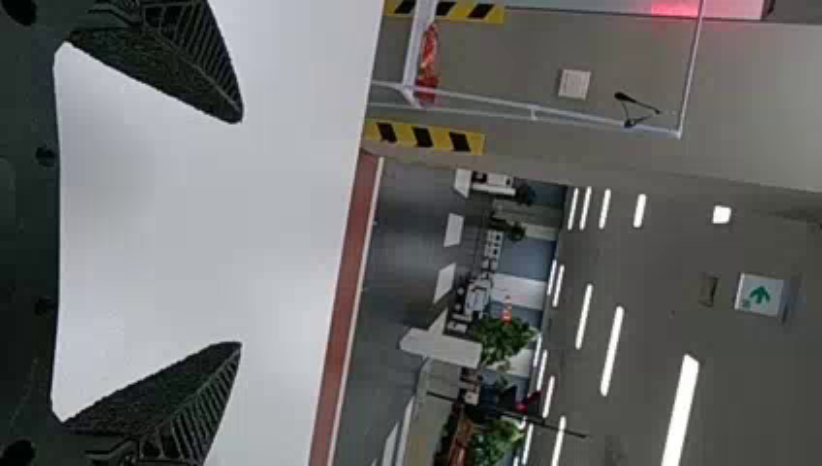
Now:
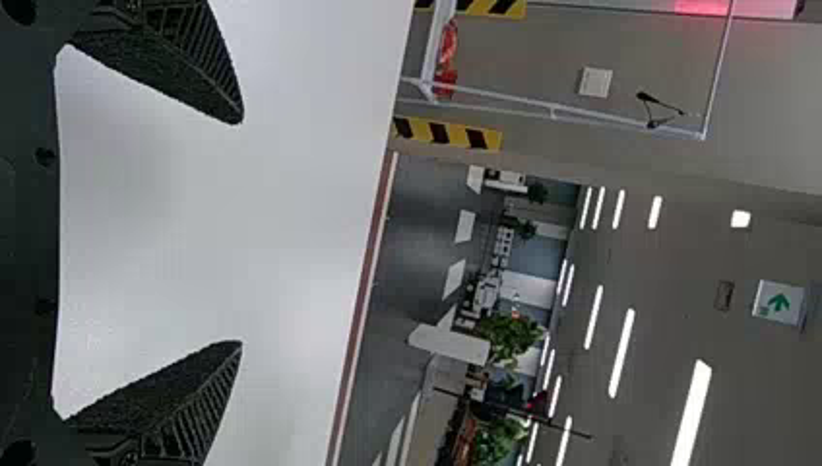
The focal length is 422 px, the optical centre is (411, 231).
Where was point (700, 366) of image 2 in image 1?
[688, 360]
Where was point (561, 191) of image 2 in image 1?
[548, 192]
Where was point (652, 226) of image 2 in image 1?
[637, 224]
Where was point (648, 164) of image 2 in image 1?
[628, 162]
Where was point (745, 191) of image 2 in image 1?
[724, 187]
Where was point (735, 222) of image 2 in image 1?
[717, 218]
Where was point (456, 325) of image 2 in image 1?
[448, 329]
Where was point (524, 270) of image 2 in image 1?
[514, 272]
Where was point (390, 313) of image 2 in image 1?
[381, 319]
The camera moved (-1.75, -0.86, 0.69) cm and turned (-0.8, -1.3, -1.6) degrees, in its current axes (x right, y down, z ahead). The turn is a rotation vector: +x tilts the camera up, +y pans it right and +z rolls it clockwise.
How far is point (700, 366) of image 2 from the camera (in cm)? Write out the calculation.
Same point in image 1: (688, 360)
Lens distortion: small
With the camera's turn undone = (688, 360) rotated by (0.8, 1.3, 1.6) degrees = (697, 363)
Shift in x = 697 − 700 = -3 px, too small to triangulate
Estimated depth ≈ 344.6 cm
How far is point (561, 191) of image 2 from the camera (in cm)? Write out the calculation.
Same point in image 1: (548, 192)
Lens distortion: small
With the camera's turn undone = (548, 192) rotated by (0.8, 1.3, 1.6) degrees = (560, 190)
Shift in x = 560 − 561 = -1 px, too small to triangulate
Estimated depth ≈ 1337.5 cm
